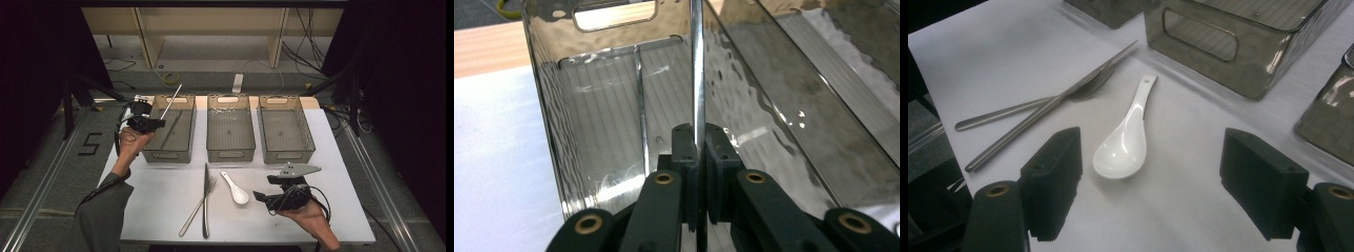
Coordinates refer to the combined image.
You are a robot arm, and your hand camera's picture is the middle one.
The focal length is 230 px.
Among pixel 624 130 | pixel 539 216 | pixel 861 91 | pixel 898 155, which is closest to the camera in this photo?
pixel 539 216

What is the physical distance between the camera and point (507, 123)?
8.42 inches

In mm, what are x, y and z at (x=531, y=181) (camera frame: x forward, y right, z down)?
(194, -125, 47)

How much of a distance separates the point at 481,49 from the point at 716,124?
265 mm

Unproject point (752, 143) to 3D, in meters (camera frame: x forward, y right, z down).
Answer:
(0.207, 0.068, 0.015)

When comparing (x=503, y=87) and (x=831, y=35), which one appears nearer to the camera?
(x=503, y=87)

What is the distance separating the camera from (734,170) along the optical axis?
7.7 cm

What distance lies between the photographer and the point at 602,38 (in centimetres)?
25.3

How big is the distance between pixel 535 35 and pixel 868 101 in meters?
0.371

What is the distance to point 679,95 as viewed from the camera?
25.0cm

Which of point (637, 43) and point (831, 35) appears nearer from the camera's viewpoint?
point (637, 43)

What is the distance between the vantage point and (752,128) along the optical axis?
0.662 ft

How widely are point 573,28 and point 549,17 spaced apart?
24 millimetres

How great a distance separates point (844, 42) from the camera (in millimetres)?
302

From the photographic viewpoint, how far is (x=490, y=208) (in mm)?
182

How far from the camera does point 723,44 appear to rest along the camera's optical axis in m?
0.205

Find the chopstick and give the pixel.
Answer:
[696, 67]

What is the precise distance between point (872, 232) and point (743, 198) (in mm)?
29
